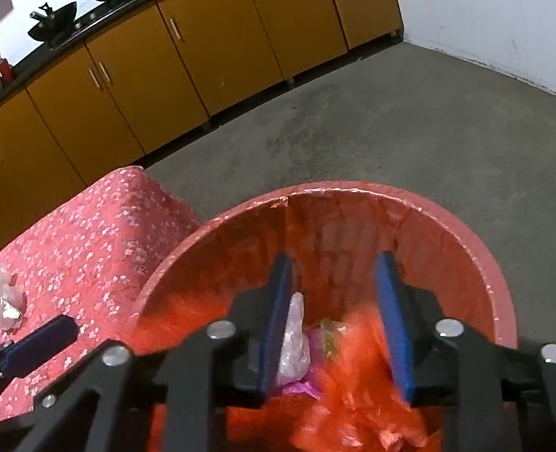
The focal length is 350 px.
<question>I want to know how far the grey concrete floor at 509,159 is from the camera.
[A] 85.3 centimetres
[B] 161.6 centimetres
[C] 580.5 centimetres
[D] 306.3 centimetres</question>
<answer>A</answer>
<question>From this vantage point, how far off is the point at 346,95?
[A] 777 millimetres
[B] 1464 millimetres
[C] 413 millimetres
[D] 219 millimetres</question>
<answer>B</answer>
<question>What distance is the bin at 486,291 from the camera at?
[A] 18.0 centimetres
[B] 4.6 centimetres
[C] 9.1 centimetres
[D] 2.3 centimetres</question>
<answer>A</answer>
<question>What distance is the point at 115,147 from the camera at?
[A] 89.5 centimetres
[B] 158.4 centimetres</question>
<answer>B</answer>
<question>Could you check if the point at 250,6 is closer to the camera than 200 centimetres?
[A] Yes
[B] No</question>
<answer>A</answer>
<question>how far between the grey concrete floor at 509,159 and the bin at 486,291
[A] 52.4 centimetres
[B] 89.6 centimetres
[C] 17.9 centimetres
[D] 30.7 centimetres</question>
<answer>B</answer>
